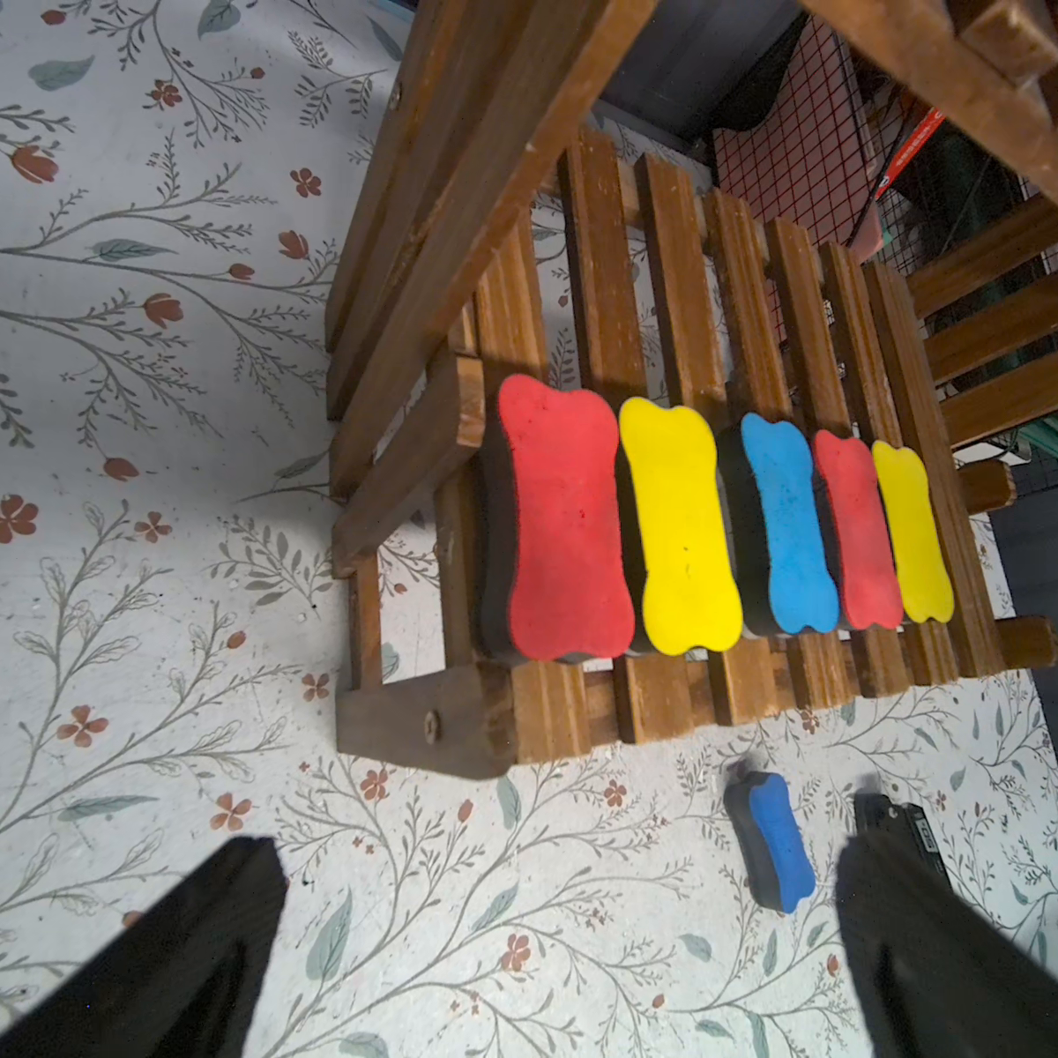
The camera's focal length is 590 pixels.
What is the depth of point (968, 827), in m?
0.49
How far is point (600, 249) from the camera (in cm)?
20.7
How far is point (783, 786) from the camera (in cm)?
36.3
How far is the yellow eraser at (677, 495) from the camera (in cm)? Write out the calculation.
Actual size ≈ 6.6 cm
Edge pixels: (667, 409), (696, 646)
Size in the image = √((696 - 667)² + (646 - 409)²) = 239 px
Depth = focal length × actual size / size in the image = 590 × 6.6 / 239 = 16.3 cm
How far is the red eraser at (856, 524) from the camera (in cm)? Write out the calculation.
Actual size ≈ 6.5 cm
Edge pixels: (840, 438), (876, 625)
Size in the image = √((876 - 840)² + (625 - 438)²) = 190 px
Depth = focal length × actual size / size in the image = 590 × 6.5 / 190 = 20.2 cm
